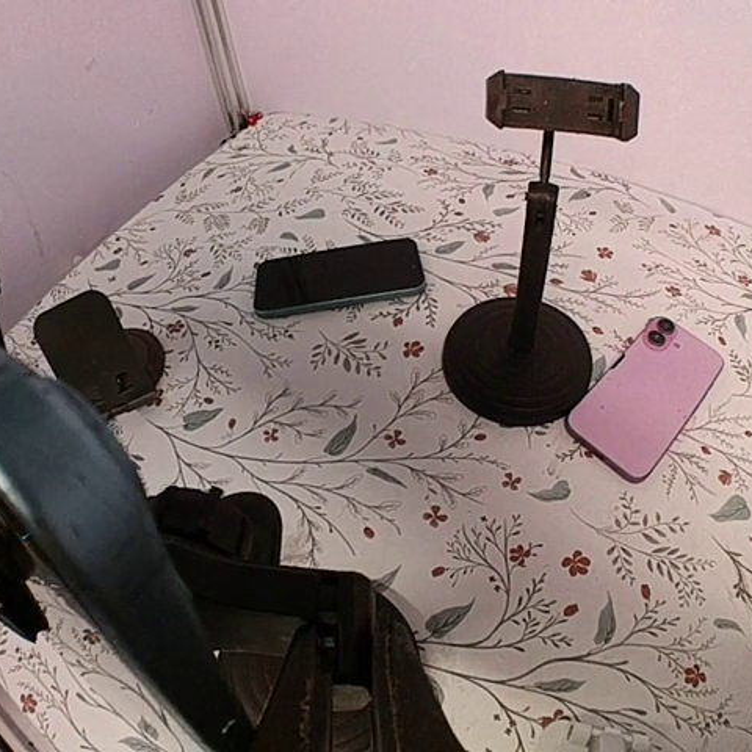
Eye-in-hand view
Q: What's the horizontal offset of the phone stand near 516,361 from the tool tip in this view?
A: 12.0 cm right
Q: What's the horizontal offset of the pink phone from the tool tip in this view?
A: 20.0 cm right
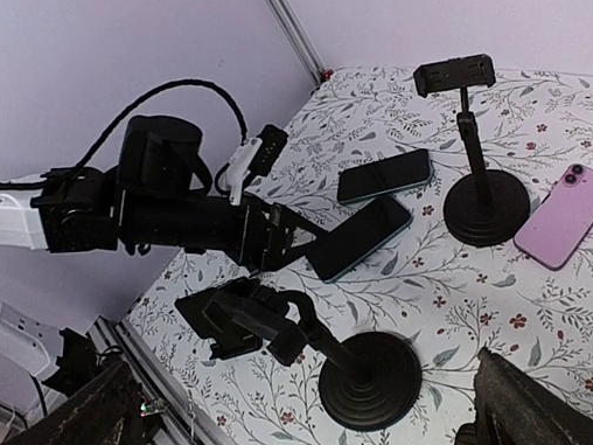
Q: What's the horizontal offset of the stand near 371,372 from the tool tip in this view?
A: 7.3 cm right
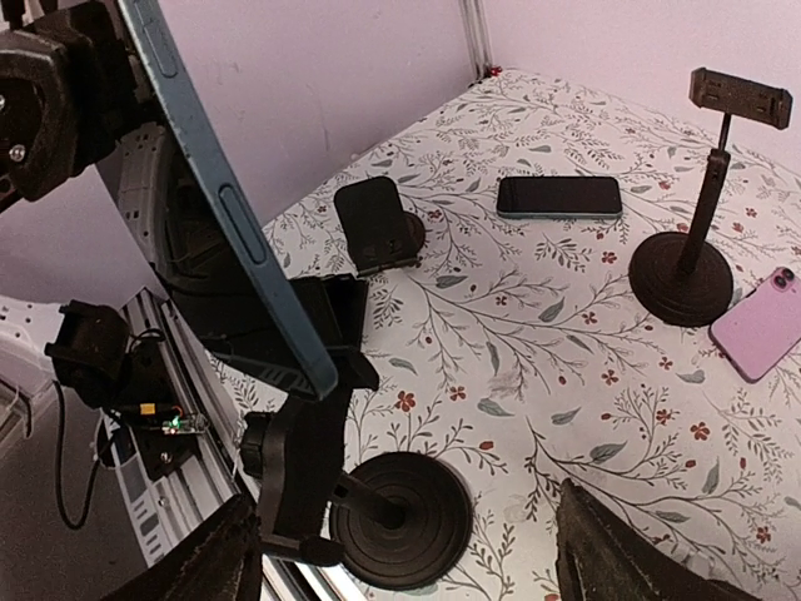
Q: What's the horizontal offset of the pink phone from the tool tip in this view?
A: 32.7 cm right
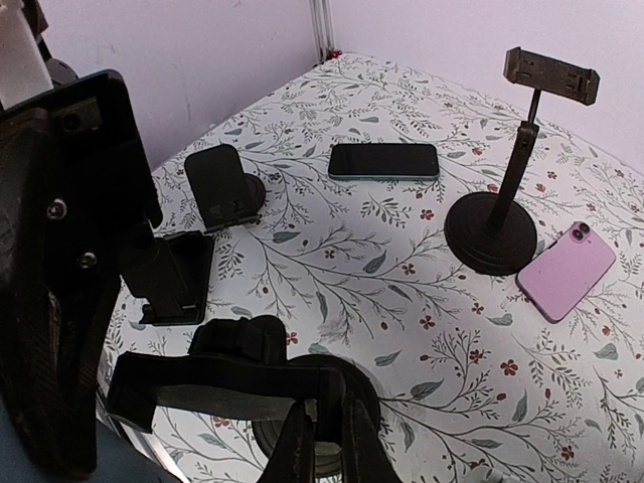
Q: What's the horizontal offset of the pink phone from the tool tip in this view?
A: 25.3 cm right
